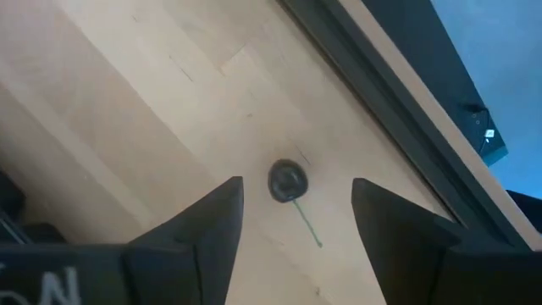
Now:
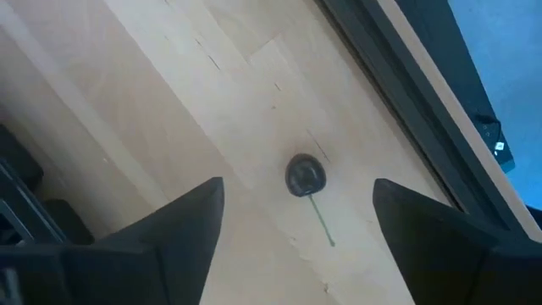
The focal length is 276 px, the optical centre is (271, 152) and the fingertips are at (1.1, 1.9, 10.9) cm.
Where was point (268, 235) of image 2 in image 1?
[256, 243]
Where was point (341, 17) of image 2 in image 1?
[306, 20]
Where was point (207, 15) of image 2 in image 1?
[176, 28]
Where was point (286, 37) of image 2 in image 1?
[256, 44]
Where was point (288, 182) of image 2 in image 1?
[271, 188]
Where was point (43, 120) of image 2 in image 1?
[22, 145]
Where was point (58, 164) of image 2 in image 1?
[38, 187]
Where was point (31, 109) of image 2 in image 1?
[9, 135]
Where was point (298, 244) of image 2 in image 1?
[286, 249]
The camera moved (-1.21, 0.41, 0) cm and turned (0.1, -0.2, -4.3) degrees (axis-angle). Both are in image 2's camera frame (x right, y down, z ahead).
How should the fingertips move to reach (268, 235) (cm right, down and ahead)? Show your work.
Match in image 1: (256, 243)
Lens distortion: small
Corrected for the turn = (256, 243) rotated by (-0.1, 0.2, 4.3) degrees = (250, 242)
Shift in x = 250 − 268 = -18 px
Pixels from centre = 250 − 271 = -21 px
Depth = (focal length × move right − pixels from centre × move ahead) / shift = (276 × (-1.21) − (-21) × 0) / (-18) = (-333.96 − 0) / (-18) = -333.96 / (-18) = 18.6 cm
Right of the camera = (x − centre x) × depth / focal length = (268 − 271) × 18.6 / 276 = -0.2 cm
Down from the camera = (y − centre y) × depth / focal length = (235 − 152) × 18.6 / 276 = 5.6 cm
Offset = (right, down, depth) − fingertips = (-0.2, 5.6, 18.6) − (1.1, 1.9, 10.9) = (-1.3, 3.7, 7.7) cm
Would the fingertips close on that exact spot? no
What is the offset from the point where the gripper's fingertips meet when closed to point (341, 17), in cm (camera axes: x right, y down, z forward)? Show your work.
Match in image 1: (306, 20)
Lens distortion: small
Corrected for the turn = (306, 20) rotated by (-0.1, 0.2, 4.3) degrees = (317, 24)
Shift in x = 317 − 341 = -24 px
Pixels from centre = 317 − 271 = 46 px
Depth = (focal length × move right − pixels from centre × move ahead) / shift = (276 × (-1.21) − 46 × 0) / (-24) = (-333.96 − 0) / (-24) = -333.96 / (-24) = 13.9 cm
Right of the camera = (x − centre x) × depth / focal length = (341 − 271) × 13.9 / 276 = 3.5 cm
Down from the camera = (y − centre y) × depth / focal length = (17 − 152) × 13.9 / 276 = -6.8 cm
Offset = (right, down, depth) − fingertips = (3.5, -6.8, 13.9) − (1.1, 1.9, 10.9) = (2.4, -8.7, 3.0) cm
Would the fingertips close on that exact spot? no
